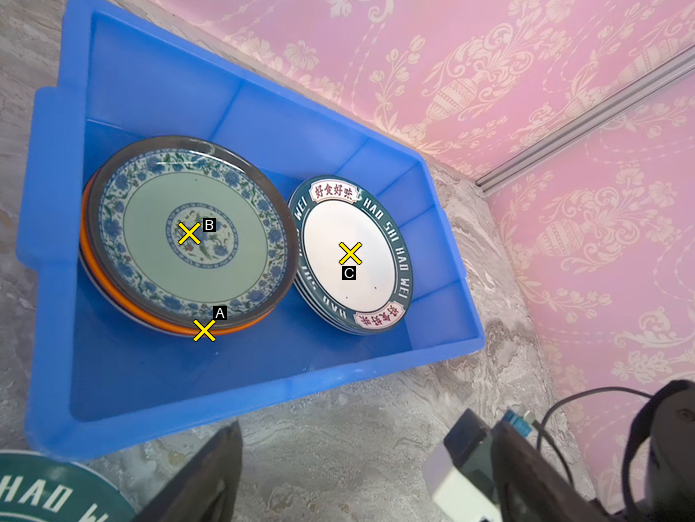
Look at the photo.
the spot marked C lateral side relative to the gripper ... left
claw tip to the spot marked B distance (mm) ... 222
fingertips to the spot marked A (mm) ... 170
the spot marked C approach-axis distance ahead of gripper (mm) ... 289
